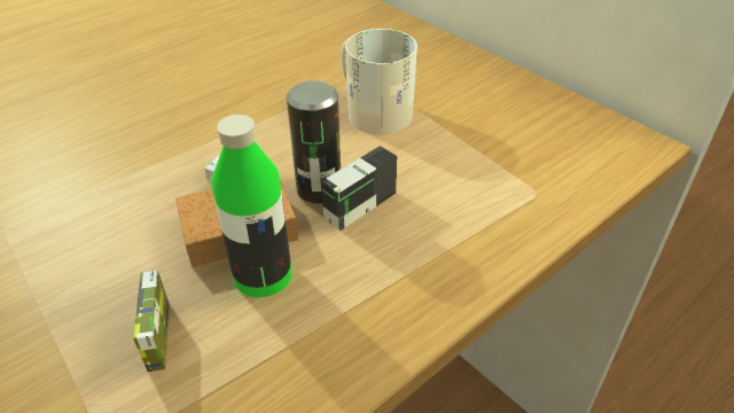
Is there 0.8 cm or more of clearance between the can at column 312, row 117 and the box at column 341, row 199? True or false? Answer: True
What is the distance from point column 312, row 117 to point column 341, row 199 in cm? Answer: About 8.9 cm
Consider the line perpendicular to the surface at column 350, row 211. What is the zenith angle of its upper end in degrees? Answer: About 90°
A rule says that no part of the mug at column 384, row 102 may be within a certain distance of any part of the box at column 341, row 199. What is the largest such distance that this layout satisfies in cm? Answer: About 9.5 cm
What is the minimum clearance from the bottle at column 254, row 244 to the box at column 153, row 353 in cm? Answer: About 6.4 cm
